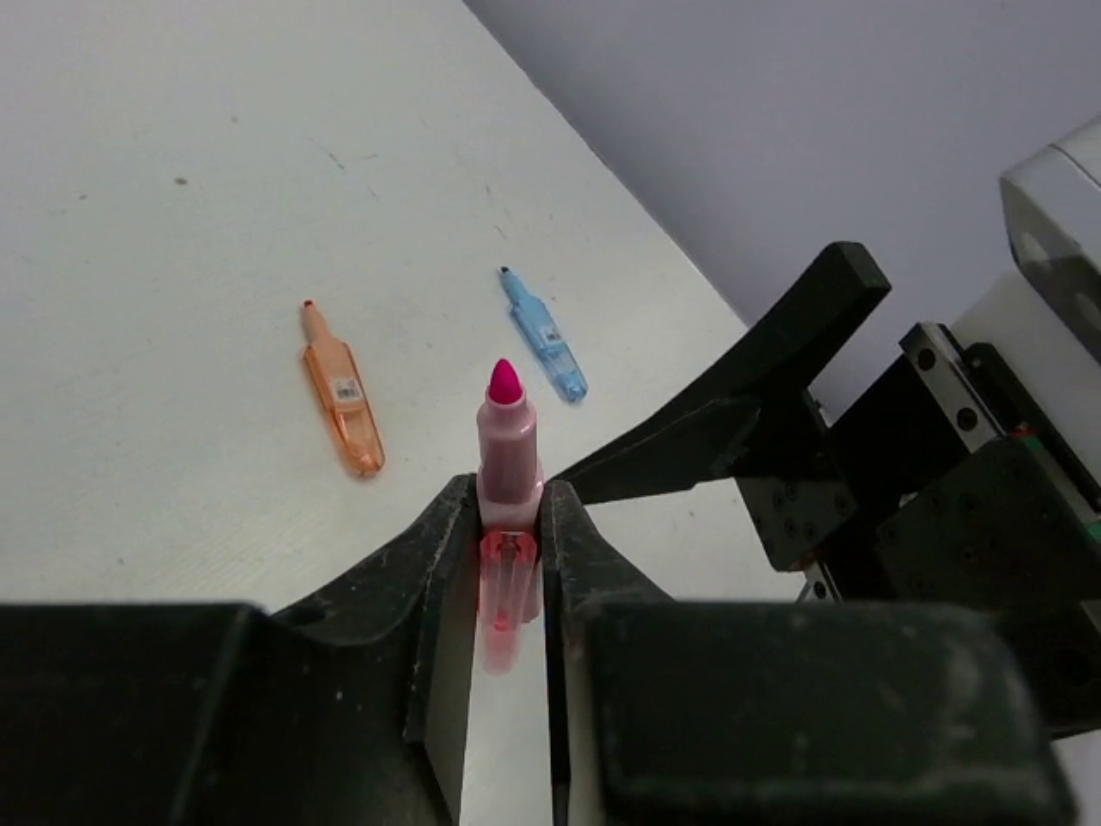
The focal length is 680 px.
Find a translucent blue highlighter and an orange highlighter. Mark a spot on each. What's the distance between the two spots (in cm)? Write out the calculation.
Translucent blue highlighter: pixel (528, 314), depth ~ 49.6 cm
Orange highlighter: pixel (327, 357), depth ~ 39.3 cm
Difference across the image ~ 12.3 cm
Depth difference = 49.6 - 39.3 = 10.3 cm
Distance = sqrt(difference across the image**2 + depth difference**2) = sqrt(12.3**2 + 10.3**2) = 16.0 cm
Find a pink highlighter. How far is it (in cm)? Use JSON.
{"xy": [510, 474], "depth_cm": 12.5}
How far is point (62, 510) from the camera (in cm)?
30.1
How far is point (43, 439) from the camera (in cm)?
31.0
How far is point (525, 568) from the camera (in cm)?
14.5
